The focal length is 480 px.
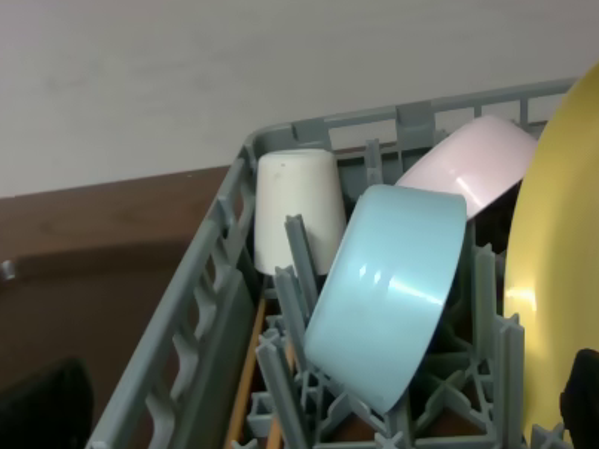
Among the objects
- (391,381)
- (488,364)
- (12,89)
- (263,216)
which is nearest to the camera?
(391,381)

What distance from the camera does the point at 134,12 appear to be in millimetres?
565

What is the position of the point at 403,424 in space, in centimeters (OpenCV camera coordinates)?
(5.0, 9.5, 22.9)

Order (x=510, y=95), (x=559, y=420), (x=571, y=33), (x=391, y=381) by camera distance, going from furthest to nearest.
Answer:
(x=571, y=33)
(x=510, y=95)
(x=559, y=420)
(x=391, y=381)

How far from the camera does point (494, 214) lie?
0.944ft

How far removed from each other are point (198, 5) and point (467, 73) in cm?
31.9

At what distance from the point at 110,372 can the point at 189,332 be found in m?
0.133

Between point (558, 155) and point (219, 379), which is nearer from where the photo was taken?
point (558, 155)

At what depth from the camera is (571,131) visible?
0.743ft

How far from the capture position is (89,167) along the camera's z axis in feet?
2.226

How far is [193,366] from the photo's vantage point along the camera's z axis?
25.5cm

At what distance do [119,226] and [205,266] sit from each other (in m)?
0.282

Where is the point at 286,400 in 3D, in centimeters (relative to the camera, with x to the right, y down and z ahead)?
(-0.6, 8.4, 23.0)

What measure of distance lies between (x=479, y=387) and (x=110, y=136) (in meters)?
0.563

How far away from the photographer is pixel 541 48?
52.4 cm

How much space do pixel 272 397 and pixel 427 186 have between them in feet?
0.501

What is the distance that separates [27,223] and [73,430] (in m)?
0.614

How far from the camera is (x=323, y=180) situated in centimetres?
33.3

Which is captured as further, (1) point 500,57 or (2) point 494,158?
(1) point 500,57

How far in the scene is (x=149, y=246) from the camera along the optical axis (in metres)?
0.496

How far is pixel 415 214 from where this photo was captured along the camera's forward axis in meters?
0.217

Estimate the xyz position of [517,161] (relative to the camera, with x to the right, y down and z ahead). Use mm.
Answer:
(129, -37, 278)
